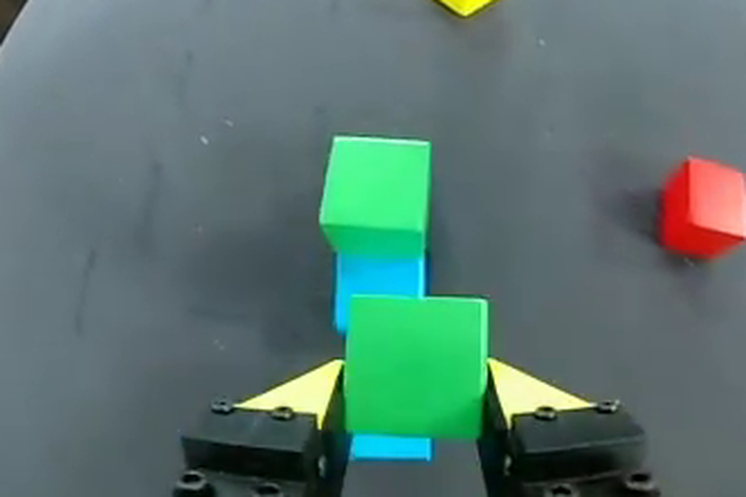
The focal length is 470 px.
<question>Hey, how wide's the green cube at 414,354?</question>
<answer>2.9 cm</answer>
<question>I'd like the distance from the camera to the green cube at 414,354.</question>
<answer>9.2 cm</answer>
